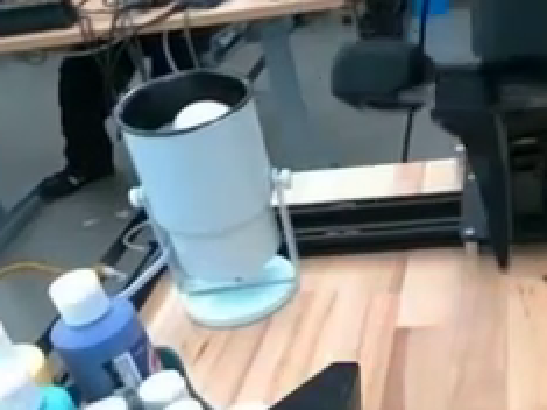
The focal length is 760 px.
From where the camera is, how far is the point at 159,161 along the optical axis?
0.603 m

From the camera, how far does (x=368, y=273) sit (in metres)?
0.695

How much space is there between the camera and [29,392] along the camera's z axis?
0.400 metres

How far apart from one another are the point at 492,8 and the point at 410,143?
8.865ft

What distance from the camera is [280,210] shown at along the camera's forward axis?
671mm

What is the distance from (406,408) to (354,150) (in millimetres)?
2416

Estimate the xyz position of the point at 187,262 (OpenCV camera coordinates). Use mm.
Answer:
(-71, 50, 669)

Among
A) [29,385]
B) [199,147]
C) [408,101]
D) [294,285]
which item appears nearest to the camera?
[408,101]

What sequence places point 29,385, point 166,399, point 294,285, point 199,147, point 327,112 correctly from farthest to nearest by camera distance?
point 327,112, point 294,285, point 199,147, point 166,399, point 29,385

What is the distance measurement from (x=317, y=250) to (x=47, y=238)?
7.708ft

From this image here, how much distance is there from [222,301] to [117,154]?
107.54 inches

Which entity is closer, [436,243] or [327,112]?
[436,243]

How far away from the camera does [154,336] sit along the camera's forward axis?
69.3 centimetres

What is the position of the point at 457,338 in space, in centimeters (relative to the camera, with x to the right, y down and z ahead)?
(14.6, 10.7, 58.2)

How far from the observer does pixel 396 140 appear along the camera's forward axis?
291.6cm

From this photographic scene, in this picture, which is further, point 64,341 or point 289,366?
point 289,366

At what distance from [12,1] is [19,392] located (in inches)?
83.29

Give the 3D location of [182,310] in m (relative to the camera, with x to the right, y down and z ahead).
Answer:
(-0.081, 0.099, 0.716)

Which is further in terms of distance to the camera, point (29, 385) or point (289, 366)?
point (289, 366)

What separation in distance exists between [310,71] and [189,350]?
310.4 cm

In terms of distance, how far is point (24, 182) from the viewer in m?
3.363

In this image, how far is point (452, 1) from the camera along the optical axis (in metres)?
4.144

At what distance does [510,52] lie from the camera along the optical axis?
0.917 ft
